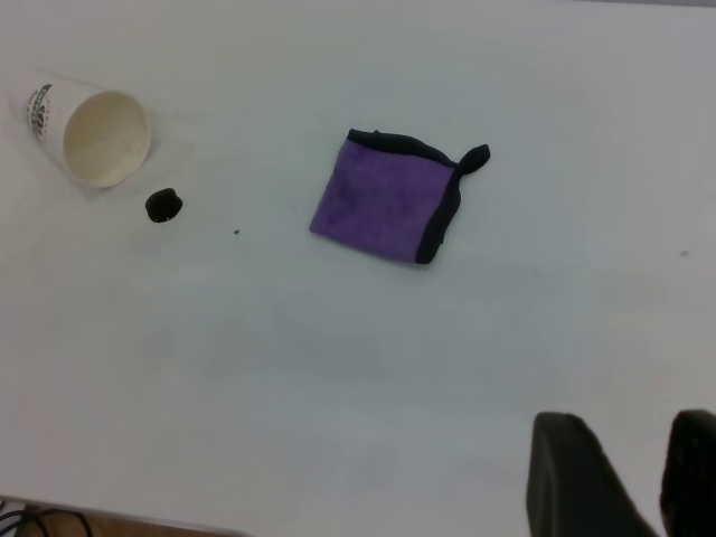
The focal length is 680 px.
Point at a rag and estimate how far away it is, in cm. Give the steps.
Position in the image: (386, 200)
Endpoints: (335, 163), (455, 211)
Apparent size = sqrt((455 - 335)**2 + (211 - 163)**2) = 129 px
Actual size ~ 12.0 cm
Distance from the camera = focal length * actual size / apparent size = 680 * 12.0 / 129 = 63.3 cm
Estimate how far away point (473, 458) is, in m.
0.48
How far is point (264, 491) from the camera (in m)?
0.47
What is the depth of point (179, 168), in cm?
63.3
